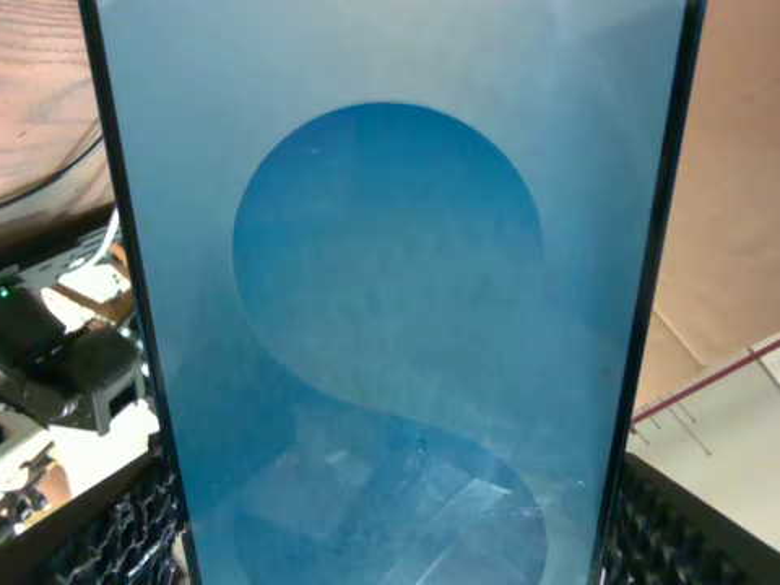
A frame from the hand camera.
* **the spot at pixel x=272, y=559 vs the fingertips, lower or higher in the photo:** lower
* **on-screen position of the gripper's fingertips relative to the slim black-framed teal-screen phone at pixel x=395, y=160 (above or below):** below
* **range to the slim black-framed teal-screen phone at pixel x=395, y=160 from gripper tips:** 0.06 metres
